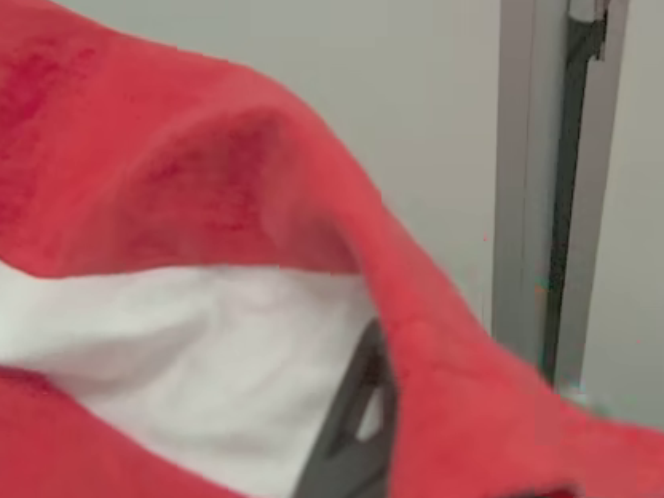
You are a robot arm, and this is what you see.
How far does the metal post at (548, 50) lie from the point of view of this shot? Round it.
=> About 43 cm
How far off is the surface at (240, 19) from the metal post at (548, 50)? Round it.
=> About 19 cm
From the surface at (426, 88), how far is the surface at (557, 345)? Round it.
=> About 19 cm
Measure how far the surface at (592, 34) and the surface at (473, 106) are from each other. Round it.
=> About 8 cm
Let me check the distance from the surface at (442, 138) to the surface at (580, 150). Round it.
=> About 8 cm
